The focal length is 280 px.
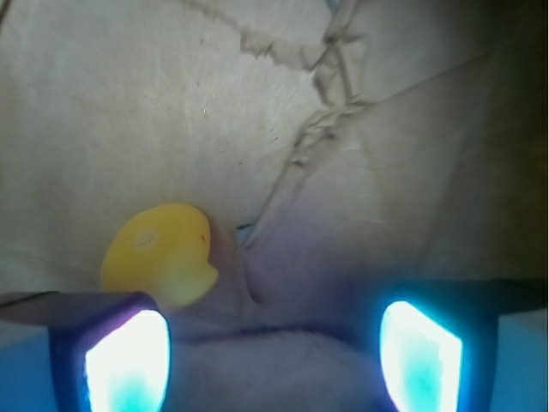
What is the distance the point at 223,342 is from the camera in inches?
3.96

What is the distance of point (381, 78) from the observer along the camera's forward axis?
8.3 cm

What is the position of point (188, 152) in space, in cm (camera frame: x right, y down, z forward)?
(-2.3, -1.8, 8.9)

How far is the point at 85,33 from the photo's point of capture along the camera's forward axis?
78mm

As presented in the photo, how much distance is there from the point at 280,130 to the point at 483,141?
6.4cm

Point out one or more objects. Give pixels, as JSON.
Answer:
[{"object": "yellow duck", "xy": [161, 253]}]

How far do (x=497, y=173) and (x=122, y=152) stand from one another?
0.392 feet

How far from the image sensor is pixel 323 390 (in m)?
0.10

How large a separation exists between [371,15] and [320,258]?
7.6 cm

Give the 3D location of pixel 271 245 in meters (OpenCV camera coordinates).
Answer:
(0.004, 0.012, 0.095)

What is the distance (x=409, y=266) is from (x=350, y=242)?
0.075 ft

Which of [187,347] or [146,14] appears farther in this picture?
[187,347]

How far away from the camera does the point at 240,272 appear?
0.315 feet

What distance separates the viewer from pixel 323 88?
85mm

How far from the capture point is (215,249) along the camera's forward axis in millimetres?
95

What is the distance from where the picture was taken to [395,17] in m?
0.08
